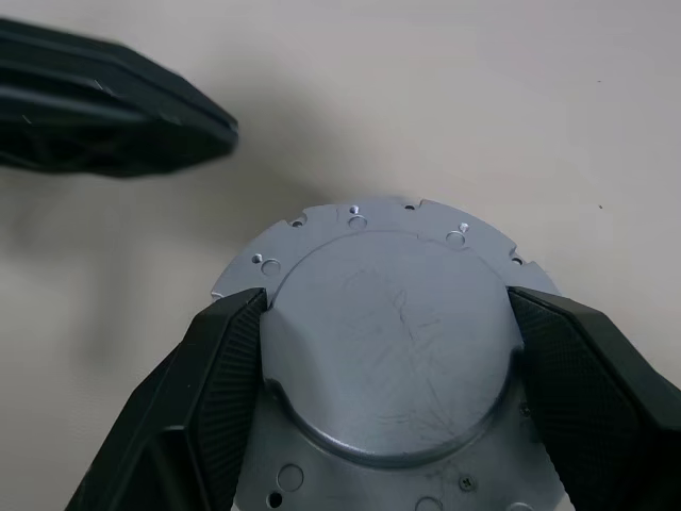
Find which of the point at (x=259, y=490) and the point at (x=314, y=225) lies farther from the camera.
point at (x=314, y=225)
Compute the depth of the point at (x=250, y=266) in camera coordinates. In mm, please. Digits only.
104
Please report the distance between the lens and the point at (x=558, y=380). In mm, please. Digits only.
75
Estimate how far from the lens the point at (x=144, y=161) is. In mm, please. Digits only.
100
